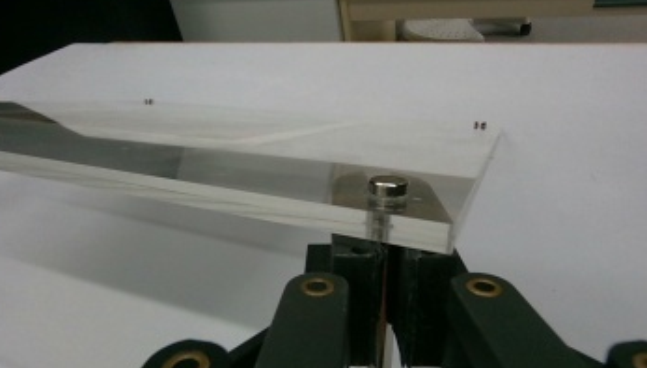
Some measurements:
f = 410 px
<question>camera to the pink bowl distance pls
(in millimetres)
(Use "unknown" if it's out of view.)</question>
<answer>unknown</answer>
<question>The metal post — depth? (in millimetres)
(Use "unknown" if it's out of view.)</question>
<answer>77</answer>
